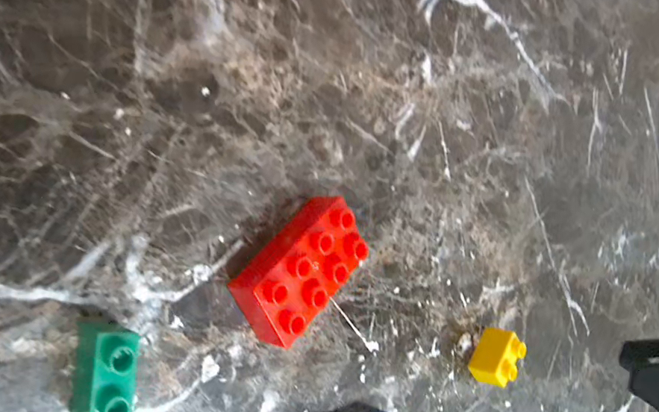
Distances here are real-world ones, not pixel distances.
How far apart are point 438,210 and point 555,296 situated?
176 millimetres

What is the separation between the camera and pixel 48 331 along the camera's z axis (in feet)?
0.514

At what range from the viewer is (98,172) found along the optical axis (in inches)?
6.76

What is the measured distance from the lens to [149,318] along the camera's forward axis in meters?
0.185

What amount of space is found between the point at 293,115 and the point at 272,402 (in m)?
0.128

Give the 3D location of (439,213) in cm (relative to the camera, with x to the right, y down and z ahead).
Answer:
(6.3, 0.6, 32.8)

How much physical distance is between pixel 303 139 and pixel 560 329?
311 mm

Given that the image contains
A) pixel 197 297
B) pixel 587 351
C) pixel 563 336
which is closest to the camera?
pixel 197 297

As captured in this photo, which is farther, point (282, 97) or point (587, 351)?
point (587, 351)

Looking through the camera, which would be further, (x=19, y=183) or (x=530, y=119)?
(x=530, y=119)

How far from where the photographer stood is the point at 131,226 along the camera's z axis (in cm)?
18.1

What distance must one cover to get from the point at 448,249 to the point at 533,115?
133 mm

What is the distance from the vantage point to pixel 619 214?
53.4 centimetres

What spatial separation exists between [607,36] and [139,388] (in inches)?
18.98

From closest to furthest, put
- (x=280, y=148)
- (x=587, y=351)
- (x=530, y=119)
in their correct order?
1. (x=280, y=148)
2. (x=530, y=119)
3. (x=587, y=351)

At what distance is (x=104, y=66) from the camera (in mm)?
175

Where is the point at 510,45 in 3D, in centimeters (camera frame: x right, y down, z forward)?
(11.6, -9.9, 38.5)

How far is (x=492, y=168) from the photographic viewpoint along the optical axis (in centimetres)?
37.2

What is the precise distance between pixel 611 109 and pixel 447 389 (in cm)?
30.7

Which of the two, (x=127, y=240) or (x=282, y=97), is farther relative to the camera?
(x=282, y=97)

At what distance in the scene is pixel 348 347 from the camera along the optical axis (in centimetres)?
26.9

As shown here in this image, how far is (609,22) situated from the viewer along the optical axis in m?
0.504

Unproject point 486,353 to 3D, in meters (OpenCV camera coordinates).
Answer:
(0.099, 0.093, 0.353)
